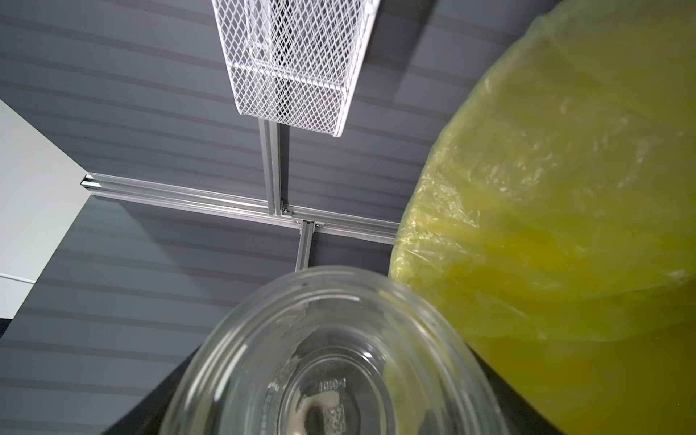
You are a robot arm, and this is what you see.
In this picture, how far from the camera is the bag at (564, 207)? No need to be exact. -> Roughly 0.15 metres.
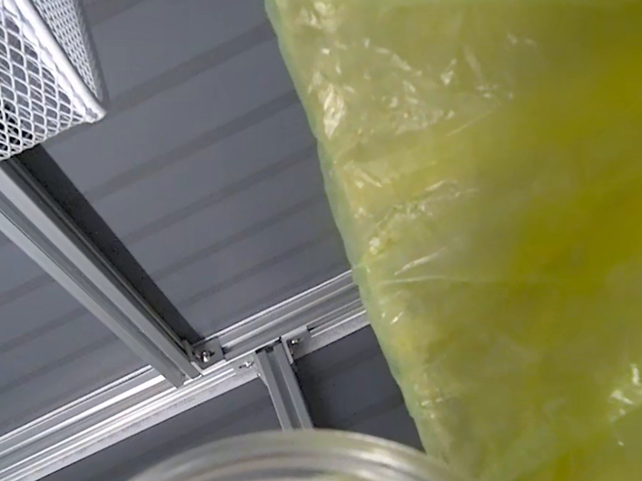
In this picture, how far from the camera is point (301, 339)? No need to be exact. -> Roughly 0.64 metres.
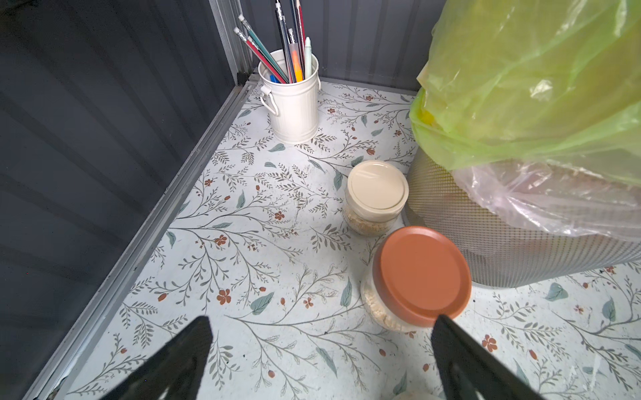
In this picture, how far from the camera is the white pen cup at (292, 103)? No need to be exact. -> Roughly 0.35 metres.
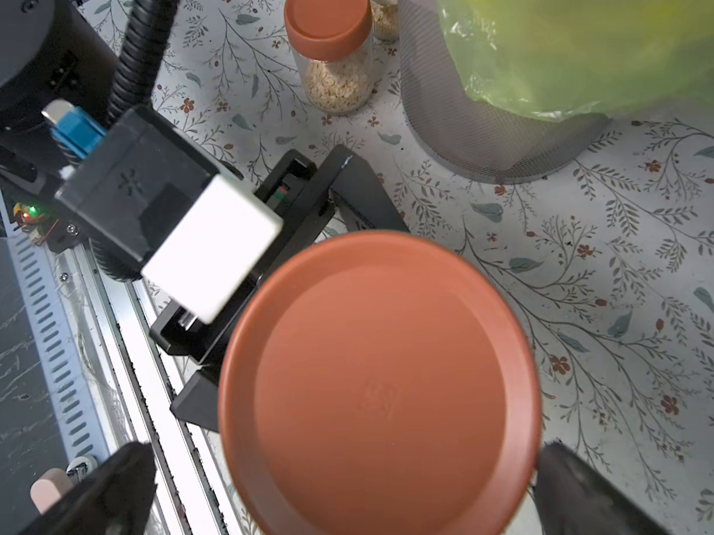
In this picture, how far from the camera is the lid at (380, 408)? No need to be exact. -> Roughly 0.10 metres.
